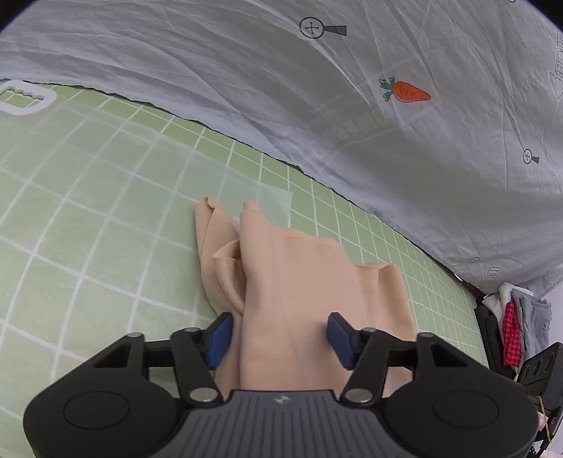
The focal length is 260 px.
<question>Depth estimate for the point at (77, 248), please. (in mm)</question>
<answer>130</answer>
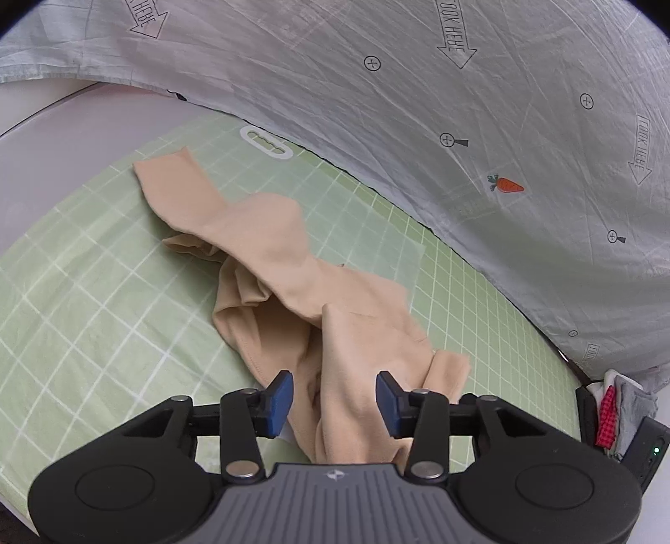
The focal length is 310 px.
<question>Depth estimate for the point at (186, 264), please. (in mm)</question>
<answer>296</answer>
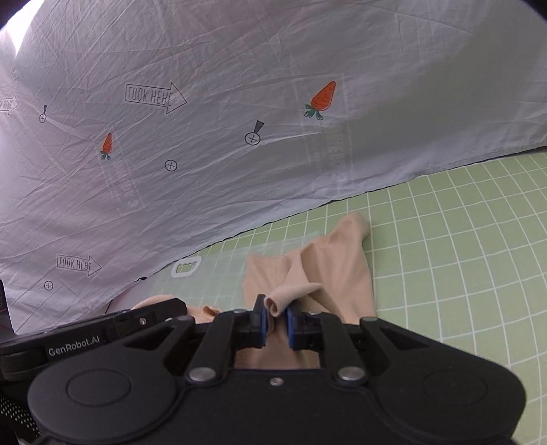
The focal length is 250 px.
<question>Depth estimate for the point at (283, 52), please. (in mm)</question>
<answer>307</answer>
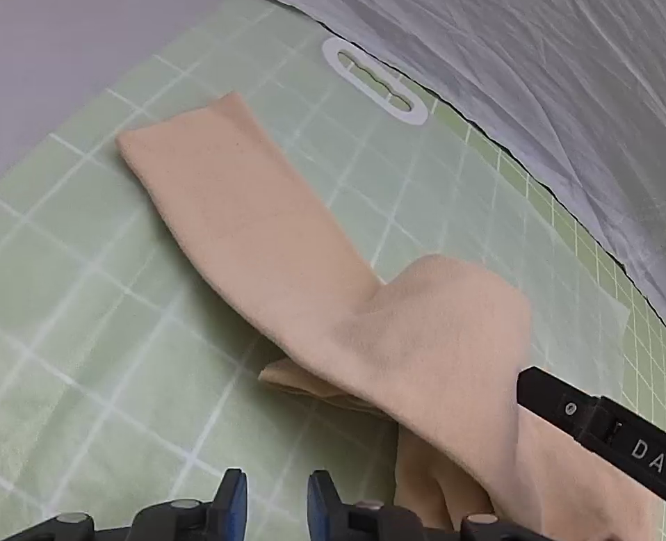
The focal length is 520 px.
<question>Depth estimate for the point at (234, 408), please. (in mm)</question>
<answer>210</answer>
